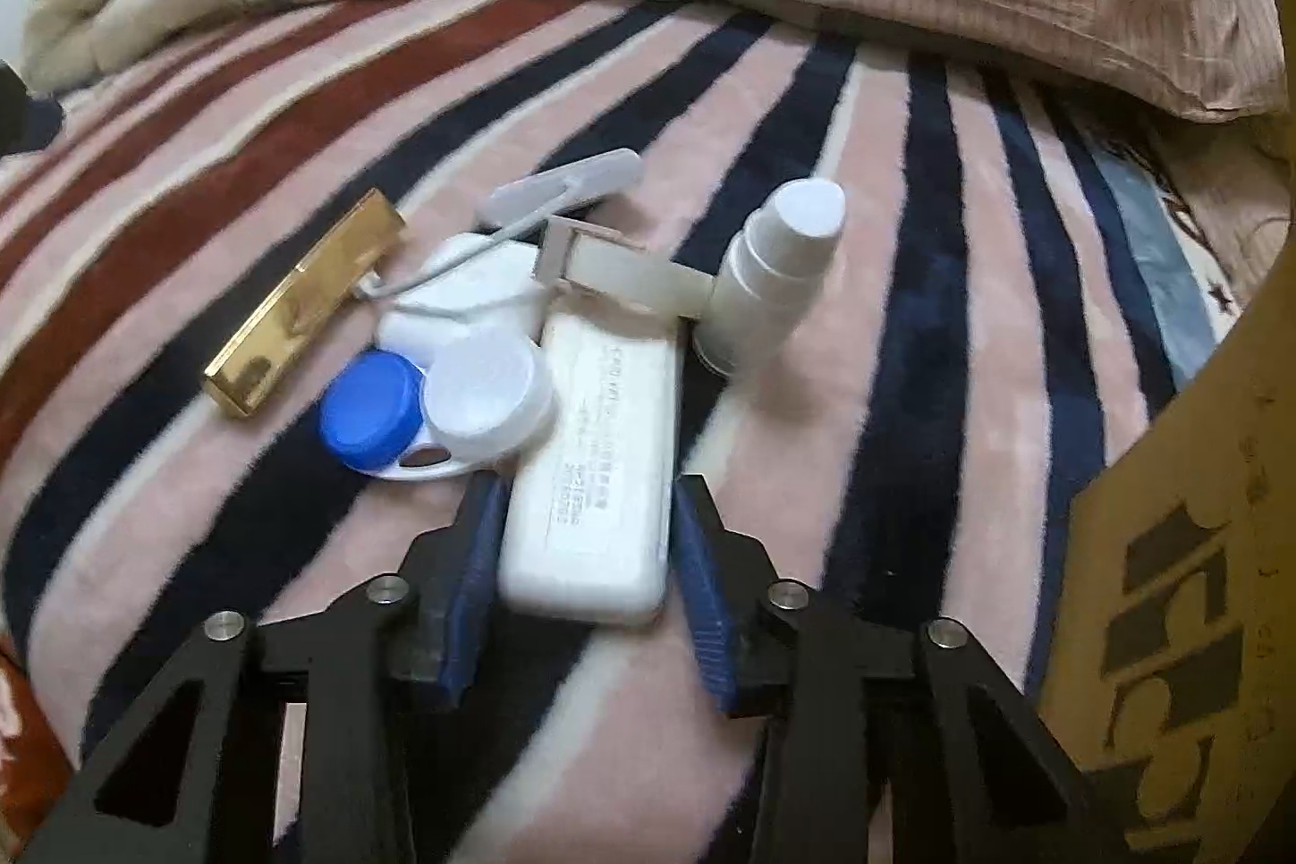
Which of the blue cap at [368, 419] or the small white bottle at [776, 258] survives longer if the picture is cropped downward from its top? The blue cap.
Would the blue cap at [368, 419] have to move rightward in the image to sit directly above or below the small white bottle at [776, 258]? Yes.
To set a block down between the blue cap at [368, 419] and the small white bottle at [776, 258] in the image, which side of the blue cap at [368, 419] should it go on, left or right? Right.
